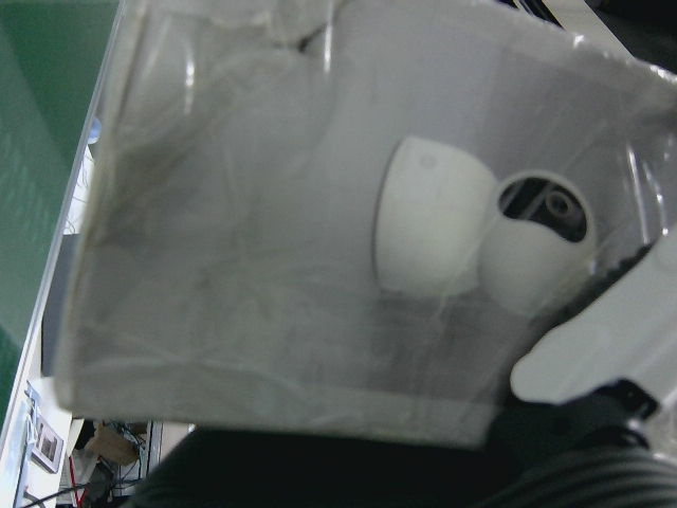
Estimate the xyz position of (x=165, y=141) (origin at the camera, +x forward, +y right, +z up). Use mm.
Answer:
(131, -47, 31)

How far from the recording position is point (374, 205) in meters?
0.141

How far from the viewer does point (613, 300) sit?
0.133 metres

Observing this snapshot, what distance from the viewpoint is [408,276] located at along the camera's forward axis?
141 mm

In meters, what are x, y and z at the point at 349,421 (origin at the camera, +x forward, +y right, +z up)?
(0.130, 0.003, -0.044)

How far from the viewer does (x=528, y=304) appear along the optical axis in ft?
0.473

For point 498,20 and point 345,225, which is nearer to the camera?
point 345,225

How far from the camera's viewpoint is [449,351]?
14.1cm

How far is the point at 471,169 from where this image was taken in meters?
0.149

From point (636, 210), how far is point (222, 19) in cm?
14.2

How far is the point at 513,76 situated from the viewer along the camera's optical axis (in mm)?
159

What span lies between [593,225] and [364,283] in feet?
0.255

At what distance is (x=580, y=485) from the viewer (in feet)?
0.356

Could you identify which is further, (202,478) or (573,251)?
(573,251)

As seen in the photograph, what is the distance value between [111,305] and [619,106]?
0.170m

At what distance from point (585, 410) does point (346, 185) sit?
0.086 metres

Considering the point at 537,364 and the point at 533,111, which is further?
the point at 533,111

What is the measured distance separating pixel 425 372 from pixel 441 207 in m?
0.047

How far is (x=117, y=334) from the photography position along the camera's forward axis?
0.124m

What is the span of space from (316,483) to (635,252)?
12.0cm

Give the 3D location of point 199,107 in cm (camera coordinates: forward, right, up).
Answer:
(13.3, -3.8, 4.1)
